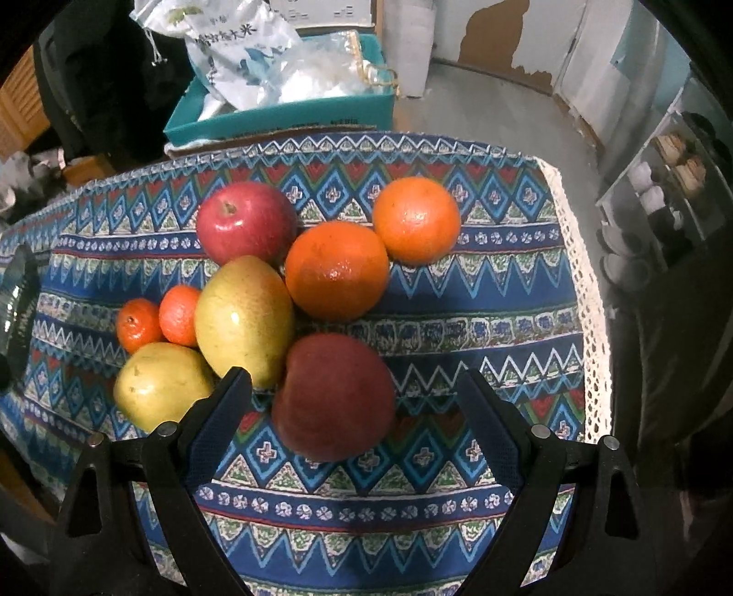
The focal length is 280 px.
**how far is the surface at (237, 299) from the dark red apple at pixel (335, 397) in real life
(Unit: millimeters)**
70 mm

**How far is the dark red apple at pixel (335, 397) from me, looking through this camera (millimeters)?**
122 mm

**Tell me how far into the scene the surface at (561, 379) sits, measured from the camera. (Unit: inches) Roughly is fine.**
6 in

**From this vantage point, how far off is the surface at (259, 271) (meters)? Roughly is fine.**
0.16 m

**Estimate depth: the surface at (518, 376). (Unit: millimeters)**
170 mm

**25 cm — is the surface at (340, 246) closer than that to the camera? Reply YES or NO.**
YES

